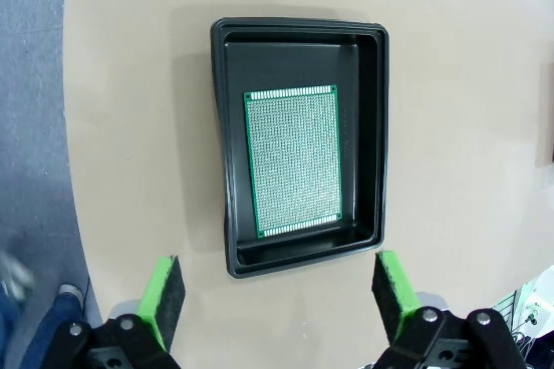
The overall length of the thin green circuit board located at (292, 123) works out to 11.9 centimetres.
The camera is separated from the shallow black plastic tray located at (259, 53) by 27.0 centimetres.
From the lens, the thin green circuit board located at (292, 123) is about 28.8 centimetres away.
